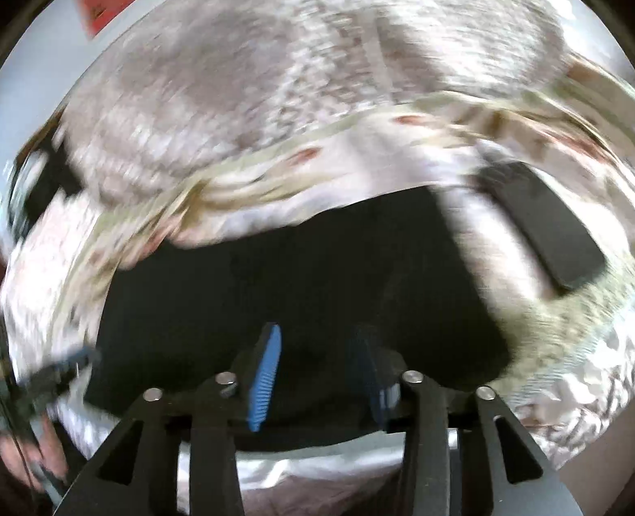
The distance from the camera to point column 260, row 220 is 278mm.
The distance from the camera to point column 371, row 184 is 268mm.
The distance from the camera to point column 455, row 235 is 169mm.
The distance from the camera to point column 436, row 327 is 129mm.
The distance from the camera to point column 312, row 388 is 128mm.
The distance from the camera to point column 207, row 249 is 251mm.
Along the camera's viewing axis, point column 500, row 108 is 268mm out.
